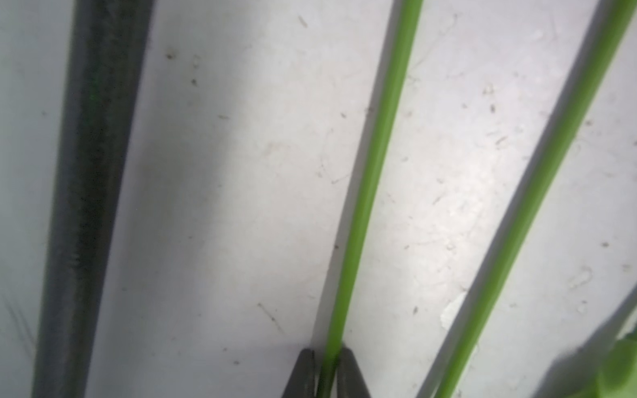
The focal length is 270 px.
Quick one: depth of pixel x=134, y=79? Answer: Looks like 75 millimetres.
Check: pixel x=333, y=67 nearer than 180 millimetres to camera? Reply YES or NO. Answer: YES
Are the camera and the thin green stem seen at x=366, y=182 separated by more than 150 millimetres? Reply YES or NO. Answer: NO
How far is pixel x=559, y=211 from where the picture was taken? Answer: About 77 millimetres from the camera.
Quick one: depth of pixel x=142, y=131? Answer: Approximately 83 millimetres.
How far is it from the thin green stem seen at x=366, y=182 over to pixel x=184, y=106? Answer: They're about 56 millimetres apart.
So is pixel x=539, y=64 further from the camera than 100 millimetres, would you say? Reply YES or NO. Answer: NO
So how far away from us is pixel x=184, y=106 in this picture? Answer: Somewhere near 80 millimetres.
